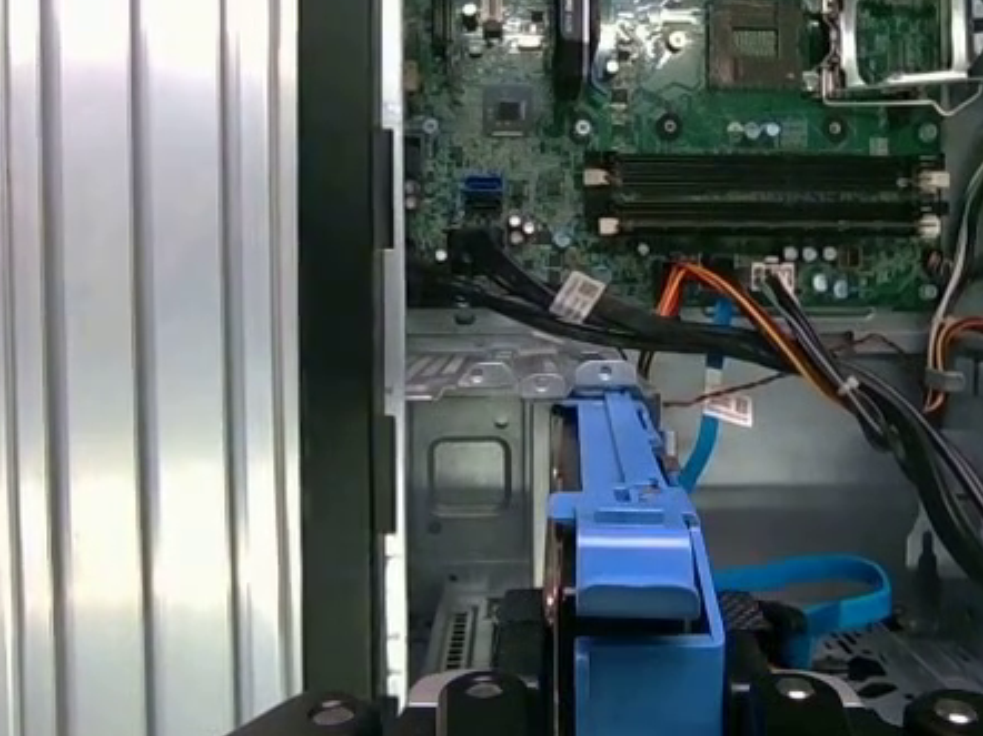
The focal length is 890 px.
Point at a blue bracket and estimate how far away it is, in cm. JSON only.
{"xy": [648, 668], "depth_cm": 12.3}
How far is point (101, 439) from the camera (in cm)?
39.8
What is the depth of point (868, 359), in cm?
40.9
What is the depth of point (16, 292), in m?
0.396
